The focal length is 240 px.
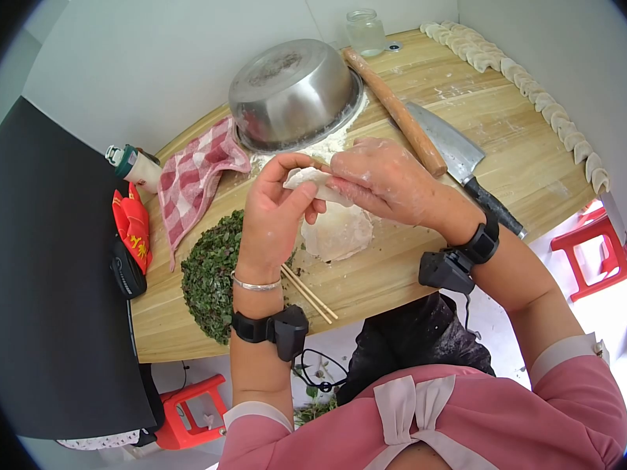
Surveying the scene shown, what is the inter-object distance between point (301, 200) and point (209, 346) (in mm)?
332

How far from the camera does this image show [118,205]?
0.416 metres

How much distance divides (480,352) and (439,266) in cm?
32.5

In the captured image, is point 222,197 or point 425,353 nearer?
point 425,353

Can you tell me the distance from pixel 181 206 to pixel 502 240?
0.576m

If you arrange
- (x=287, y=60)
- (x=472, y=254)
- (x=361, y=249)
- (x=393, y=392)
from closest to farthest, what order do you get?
(x=472, y=254)
(x=393, y=392)
(x=361, y=249)
(x=287, y=60)

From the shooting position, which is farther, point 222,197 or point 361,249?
point 222,197

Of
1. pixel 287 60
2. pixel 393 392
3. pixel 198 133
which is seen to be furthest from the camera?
pixel 198 133

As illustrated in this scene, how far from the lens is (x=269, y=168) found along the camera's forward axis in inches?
9.27

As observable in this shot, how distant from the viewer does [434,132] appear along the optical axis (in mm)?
339

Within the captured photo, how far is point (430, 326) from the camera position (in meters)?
0.388

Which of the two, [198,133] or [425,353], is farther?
[198,133]

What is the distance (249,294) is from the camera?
0.264 metres

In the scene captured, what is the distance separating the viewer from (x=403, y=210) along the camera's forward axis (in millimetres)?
206

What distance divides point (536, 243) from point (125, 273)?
59.28 inches

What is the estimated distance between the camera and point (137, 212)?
1.449ft

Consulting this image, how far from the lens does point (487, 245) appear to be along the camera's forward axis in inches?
8.02

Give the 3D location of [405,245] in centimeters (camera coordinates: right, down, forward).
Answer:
(12.5, 1.4, 31.6)

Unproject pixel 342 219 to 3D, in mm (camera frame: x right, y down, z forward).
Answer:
(42, -22, 349)

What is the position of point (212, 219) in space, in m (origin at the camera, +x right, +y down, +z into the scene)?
(-0.202, -0.030, 0.455)

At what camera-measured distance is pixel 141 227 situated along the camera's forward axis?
445mm

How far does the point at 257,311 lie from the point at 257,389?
0.123 meters

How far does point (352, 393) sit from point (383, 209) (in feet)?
1.333
